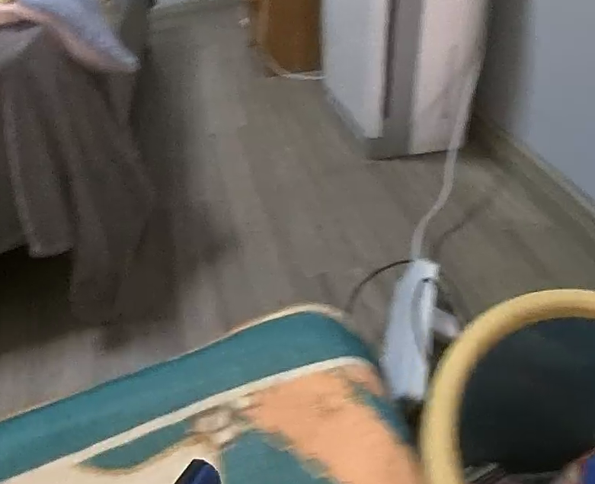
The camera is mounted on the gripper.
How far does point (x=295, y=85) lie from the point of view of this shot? ~139.3 centimetres
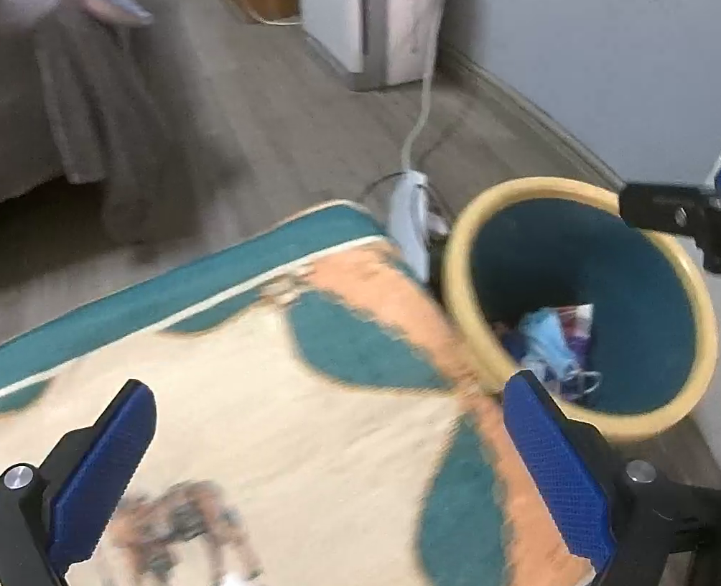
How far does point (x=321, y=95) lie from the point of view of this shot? ~98.0 centimetres
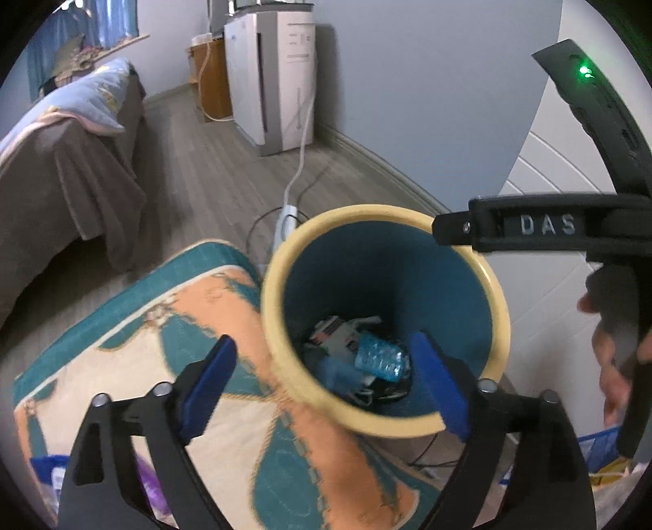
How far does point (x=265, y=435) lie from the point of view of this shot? ~17.1 centimetres
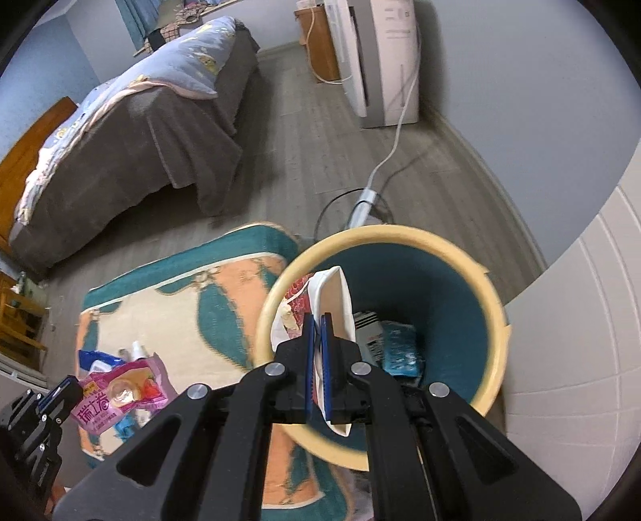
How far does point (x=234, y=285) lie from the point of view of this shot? ~31.2 centimetres
